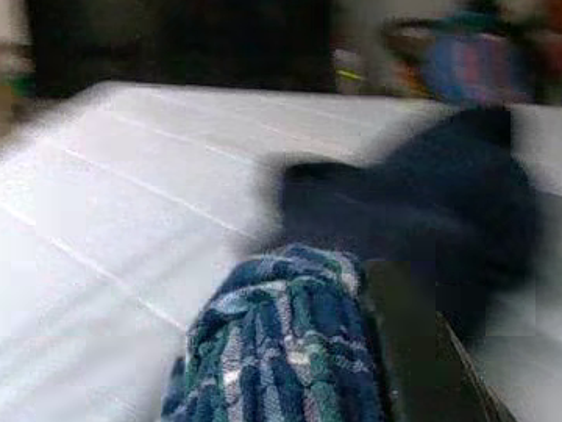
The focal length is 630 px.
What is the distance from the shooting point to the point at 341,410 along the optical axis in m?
0.061

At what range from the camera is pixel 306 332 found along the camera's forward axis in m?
0.069

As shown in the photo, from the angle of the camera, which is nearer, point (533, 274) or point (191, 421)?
point (191, 421)

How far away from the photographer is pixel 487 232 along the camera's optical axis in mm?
367

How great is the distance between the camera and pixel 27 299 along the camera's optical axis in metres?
0.346

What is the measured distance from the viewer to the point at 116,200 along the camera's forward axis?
0.488m

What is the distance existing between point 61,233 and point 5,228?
0.042 meters

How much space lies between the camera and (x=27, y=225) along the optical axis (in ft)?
1.449

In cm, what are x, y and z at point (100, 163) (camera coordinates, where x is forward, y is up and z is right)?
(58.2, 4.2, -16.4)

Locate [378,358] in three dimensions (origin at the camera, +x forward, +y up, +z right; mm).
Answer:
(70, -17, 11)

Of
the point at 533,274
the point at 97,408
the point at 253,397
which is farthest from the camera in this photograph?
the point at 533,274

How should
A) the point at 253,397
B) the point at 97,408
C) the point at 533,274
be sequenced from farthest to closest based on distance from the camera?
1. the point at 533,274
2. the point at 97,408
3. the point at 253,397

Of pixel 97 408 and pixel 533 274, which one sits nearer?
pixel 97 408

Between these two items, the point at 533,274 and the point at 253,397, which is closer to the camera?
the point at 253,397

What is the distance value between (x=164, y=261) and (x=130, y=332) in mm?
79

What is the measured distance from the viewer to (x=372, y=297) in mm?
80

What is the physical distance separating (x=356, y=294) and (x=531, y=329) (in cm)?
27.4

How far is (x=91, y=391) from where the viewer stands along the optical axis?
0.271 m

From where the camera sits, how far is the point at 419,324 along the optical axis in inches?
2.99

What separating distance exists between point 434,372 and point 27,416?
0.234 m

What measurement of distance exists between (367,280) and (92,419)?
20.6 cm

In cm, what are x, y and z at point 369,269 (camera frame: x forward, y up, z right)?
(8.7, -0.8, 1.2)
